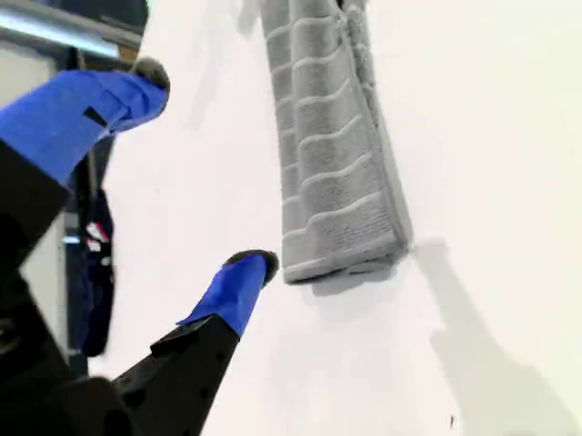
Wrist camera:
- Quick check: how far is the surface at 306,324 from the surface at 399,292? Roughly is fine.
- 8 centimetres
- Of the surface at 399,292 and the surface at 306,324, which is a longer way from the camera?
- the surface at 306,324
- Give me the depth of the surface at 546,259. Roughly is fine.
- 17 centimetres
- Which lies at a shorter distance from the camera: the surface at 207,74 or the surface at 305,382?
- the surface at 305,382
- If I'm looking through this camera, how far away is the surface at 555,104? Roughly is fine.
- 17 centimetres
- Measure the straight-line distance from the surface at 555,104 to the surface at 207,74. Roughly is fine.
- 35 centimetres
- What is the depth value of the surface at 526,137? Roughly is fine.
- 18 centimetres
